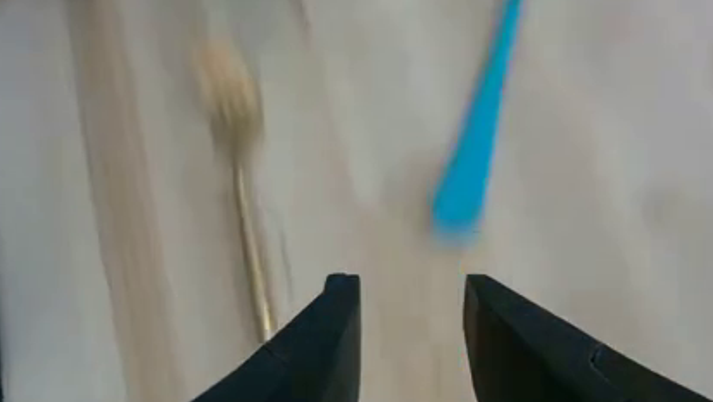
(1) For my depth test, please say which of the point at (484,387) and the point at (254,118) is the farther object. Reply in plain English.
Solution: The more distant is the point at (254,118).
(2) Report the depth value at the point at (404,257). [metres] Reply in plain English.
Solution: The point at (404,257) sits about 0.205 meters away.
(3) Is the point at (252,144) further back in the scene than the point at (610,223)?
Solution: Yes
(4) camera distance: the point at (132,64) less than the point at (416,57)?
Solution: No
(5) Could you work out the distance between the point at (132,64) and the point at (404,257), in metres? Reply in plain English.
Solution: I get 0.165 meters.
